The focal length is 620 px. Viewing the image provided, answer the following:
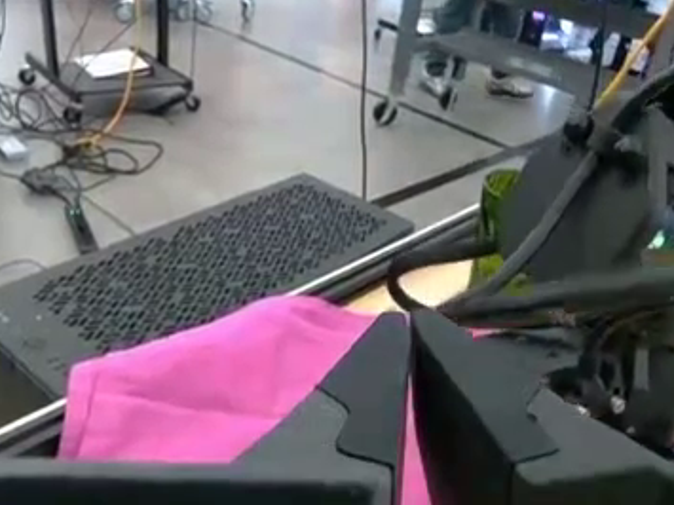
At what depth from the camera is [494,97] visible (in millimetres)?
3825

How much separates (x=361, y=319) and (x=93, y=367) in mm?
217

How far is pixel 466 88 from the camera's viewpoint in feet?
12.76

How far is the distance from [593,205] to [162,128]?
2.71 meters

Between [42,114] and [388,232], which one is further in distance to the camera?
[42,114]

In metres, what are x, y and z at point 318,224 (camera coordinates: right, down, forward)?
(-0.029, -0.044, 0.973)

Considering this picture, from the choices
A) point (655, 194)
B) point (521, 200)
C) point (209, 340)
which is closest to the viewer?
point (655, 194)

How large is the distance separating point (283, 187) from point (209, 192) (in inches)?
51.05

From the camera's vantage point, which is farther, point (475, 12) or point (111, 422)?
point (475, 12)

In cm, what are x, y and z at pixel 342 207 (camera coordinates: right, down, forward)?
(1.1, -7.6, 103.6)

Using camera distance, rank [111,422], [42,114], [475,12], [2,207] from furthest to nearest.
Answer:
1. [475,12]
2. [42,114]
3. [2,207]
4. [111,422]

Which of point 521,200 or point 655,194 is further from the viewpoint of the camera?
point 521,200

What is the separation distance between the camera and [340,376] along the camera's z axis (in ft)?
0.26

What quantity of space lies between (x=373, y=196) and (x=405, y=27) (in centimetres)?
115.8

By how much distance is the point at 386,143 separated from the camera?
2.95 m

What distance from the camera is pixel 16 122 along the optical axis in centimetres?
256.1

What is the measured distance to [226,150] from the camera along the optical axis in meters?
2.64

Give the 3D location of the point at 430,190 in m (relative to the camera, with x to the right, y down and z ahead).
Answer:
(0.393, -0.261, 2.572)

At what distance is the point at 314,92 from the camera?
3.42 metres

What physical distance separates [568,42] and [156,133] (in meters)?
2.30

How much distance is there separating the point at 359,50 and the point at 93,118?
2038 millimetres

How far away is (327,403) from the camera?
70mm

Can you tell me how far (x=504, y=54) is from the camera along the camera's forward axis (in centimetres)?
309.0
